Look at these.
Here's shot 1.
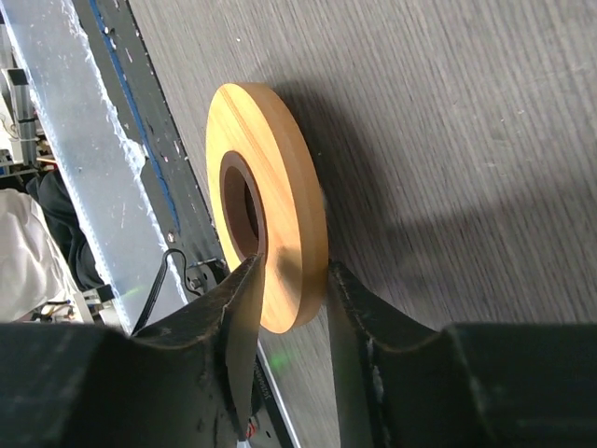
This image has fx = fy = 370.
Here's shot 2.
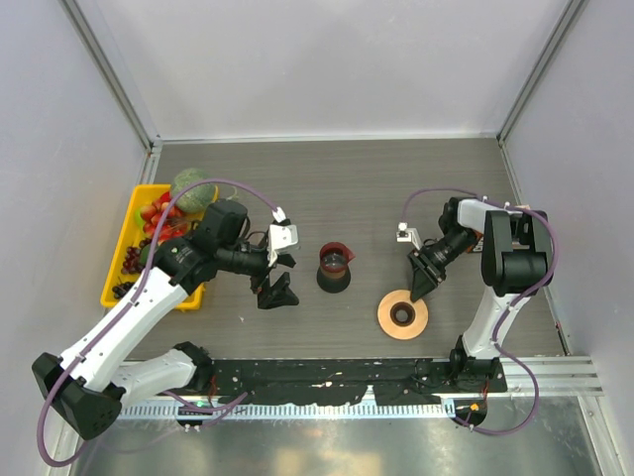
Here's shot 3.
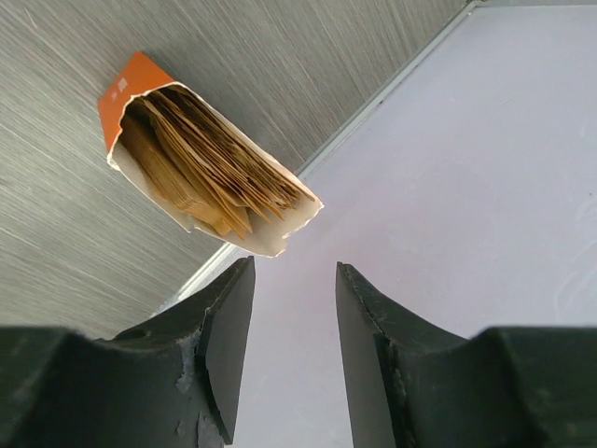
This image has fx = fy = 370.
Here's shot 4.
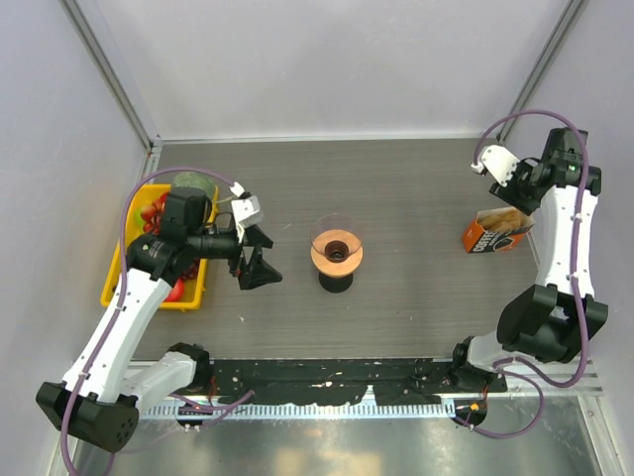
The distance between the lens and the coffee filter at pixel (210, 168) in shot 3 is 21.2 centimetres.
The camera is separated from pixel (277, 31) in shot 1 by 16.4 centimetres.
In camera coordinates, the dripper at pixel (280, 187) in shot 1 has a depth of 13.4 centimetres.
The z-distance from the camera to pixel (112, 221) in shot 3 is 32.8 centimetres.
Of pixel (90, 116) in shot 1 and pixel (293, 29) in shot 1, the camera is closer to pixel (293, 29) in shot 1.
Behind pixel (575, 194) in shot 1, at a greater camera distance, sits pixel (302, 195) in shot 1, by 2.9 centimetres.
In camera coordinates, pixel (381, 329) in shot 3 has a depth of 7.8 centimetres.
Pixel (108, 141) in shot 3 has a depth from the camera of 19.5 centimetres.
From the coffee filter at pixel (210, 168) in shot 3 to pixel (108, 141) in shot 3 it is 5.5 centimetres.
